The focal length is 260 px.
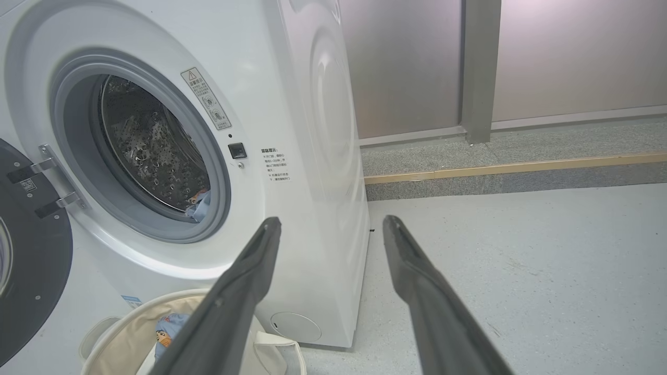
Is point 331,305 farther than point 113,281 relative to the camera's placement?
No

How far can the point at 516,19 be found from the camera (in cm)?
91.1

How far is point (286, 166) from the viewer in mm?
342

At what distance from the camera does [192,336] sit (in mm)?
59

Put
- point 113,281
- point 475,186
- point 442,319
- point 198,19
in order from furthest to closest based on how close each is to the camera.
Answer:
1. point 475,186
2. point 113,281
3. point 198,19
4. point 442,319

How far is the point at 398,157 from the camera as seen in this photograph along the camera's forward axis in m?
1.122

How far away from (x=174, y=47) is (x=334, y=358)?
0.629m

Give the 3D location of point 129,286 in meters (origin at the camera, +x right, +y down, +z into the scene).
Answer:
(-0.487, 0.242, 0.601)

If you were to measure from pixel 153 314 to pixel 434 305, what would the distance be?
64.5 cm

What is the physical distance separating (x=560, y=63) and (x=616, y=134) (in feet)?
1.154

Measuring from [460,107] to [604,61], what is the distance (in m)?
0.530

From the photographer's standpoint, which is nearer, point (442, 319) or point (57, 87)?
point (442, 319)

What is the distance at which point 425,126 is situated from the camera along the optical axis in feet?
3.860

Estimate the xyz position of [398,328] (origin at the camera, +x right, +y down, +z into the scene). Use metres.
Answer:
(0.154, 0.328, 0.582)

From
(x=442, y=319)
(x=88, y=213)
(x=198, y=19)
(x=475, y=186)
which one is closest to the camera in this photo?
(x=442, y=319)

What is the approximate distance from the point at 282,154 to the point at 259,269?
0.865 ft

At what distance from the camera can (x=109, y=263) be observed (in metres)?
0.569

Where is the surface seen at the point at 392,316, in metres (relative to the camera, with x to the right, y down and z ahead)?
(0.146, 0.315, 0.613)

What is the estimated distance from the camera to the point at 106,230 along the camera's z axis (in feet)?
1.740

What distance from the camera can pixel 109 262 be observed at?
22.30 inches

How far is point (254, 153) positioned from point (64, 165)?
41.0 cm

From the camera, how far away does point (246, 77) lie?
297 mm

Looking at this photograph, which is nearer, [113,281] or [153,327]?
[153,327]
